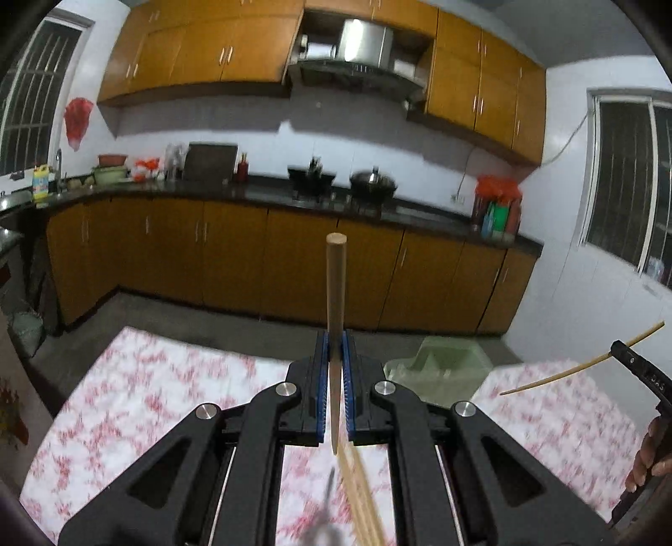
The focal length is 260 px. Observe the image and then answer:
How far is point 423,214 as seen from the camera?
1863 millimetres

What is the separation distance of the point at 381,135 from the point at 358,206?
0.714 m

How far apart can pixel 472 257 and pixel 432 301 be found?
1.305ft

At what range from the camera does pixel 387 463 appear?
0.894ft

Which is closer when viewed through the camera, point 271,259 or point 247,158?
point 271,259

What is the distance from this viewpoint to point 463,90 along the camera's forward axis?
4.216 feet

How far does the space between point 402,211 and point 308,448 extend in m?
1.690

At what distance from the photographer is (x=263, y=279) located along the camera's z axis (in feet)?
4.852

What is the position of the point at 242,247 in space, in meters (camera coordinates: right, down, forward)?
(-0.525, -0.142, 1.395)

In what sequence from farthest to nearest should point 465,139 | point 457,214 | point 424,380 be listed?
1. point 457,214
2. point 465,139
3. point 424,380

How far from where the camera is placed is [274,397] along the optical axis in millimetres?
72

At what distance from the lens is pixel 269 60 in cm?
115.4

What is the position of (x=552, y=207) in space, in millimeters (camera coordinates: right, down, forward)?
(1656, -497, 1416)

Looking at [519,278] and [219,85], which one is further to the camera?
[519,278]

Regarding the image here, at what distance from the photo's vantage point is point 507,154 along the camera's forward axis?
163.1cm

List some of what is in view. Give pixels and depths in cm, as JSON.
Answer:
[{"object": "flowered desk", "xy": [147, 399], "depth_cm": 27.1}]

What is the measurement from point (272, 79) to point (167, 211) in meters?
1.010

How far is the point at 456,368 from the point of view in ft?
1.071
